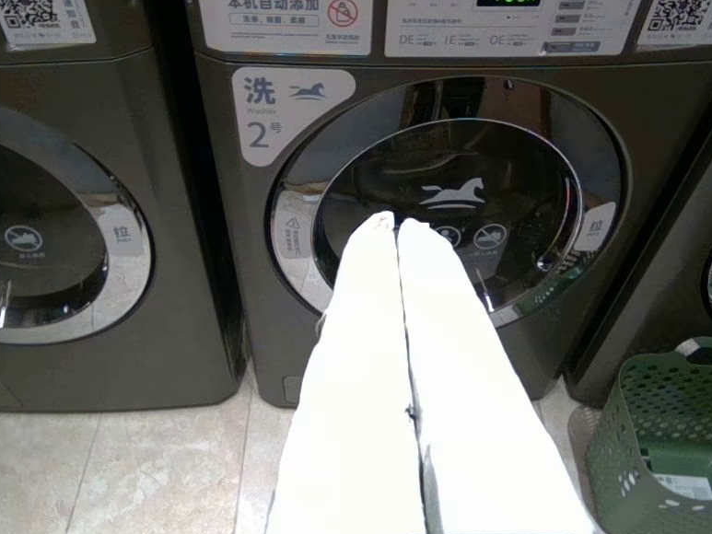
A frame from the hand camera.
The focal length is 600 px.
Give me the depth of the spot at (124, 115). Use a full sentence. From the viewpoint of this photo, the spot at (124, 115) is 78.8cm away.
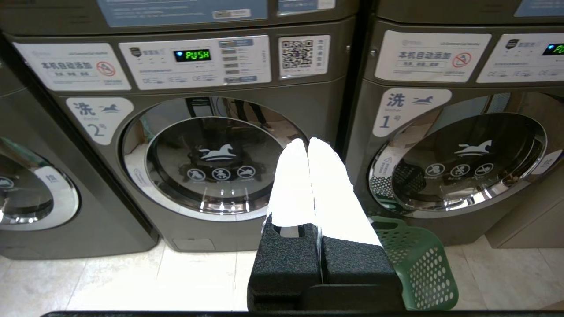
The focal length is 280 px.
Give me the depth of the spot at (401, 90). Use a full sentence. From the viewpoint of this photo, the spot at (401, 90) is 63.6cm away.
